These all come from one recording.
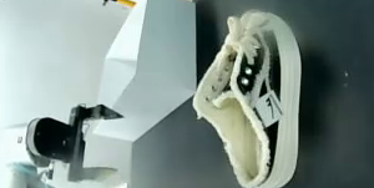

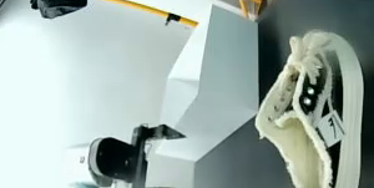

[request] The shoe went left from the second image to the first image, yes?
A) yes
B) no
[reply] A
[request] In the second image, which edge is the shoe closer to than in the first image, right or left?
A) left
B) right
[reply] B
